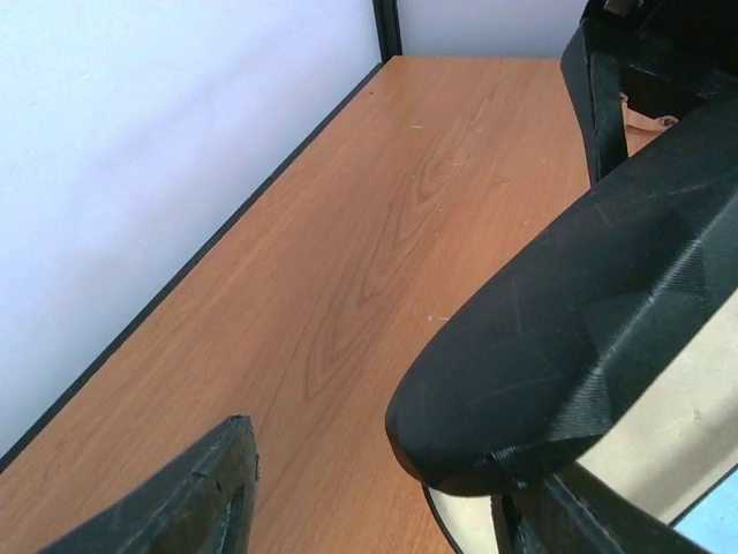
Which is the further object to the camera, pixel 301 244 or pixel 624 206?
pixel 301 244

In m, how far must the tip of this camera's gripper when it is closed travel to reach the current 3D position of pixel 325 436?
0.239

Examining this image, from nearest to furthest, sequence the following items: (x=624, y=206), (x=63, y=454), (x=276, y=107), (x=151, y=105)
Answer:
(x=624, y=206) < (x=63, y=454) < (x=151, y=105) < (x=276, y=107)

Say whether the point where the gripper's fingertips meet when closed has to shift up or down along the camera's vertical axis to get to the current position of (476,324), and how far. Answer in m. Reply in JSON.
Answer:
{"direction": "up", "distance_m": 0.026}

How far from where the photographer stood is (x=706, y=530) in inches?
9.53

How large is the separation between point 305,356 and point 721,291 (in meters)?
0.326

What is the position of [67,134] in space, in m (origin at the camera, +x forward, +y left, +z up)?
(0.374, 0.250, 0.121)

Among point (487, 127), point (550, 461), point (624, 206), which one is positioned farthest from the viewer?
point (487, 127)

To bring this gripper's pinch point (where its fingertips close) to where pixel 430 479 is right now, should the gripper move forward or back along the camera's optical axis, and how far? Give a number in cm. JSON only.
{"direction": "back", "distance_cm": 1.9}

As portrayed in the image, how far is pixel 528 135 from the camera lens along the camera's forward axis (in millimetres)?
521

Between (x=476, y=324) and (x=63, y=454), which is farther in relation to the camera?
(x=63, y=454)

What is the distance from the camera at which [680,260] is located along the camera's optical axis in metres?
0.067

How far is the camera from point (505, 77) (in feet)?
2.055

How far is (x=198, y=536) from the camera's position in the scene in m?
0.072

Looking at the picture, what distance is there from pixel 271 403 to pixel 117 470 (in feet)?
0.402

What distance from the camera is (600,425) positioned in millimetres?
64

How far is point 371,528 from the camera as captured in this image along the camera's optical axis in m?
0.274

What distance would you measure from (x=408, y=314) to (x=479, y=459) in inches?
12.32

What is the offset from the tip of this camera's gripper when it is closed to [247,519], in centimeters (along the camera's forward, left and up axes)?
(-0.3, 2.6, -1.5)

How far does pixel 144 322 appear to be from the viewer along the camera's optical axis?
0.431 meters

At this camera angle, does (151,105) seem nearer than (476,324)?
No

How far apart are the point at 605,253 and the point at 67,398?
0.456m

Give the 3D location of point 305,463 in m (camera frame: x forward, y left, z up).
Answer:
(0.309, 0.041, -0.127)

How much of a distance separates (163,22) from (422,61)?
16.29 inches

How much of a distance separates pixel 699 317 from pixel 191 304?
0.430m

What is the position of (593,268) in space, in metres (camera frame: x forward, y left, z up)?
(0.077, -0.039, 0.002)

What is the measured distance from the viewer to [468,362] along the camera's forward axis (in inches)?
3.23
